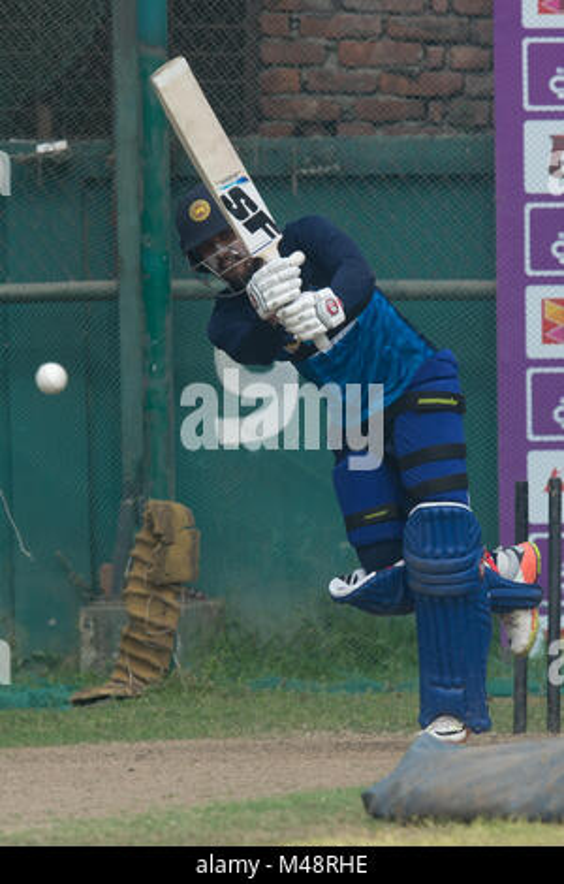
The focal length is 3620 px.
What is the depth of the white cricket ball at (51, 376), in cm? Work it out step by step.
Edges: (34, 378), (68, 378)
Real span ≈ 13.7 cm
Span in pixels = 68 − 34 = 34 px
Depth = focal length × real span ÷ span in pixels = 3620 × 13.7 ÷ 34 = 1458.6 cm
